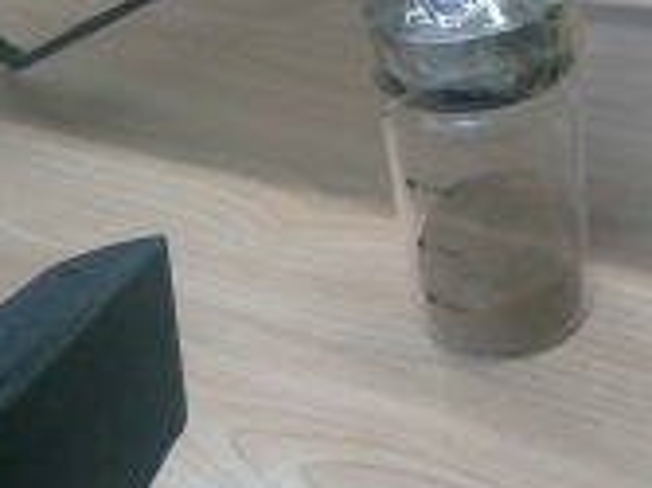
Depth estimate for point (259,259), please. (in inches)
16.9 in.
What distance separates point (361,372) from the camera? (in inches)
13.6 in.
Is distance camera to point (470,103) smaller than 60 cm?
Yep.
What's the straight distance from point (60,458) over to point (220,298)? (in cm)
33.4 cm.
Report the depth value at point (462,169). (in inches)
11.4 in.
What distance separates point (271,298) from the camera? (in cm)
40.1 cm.
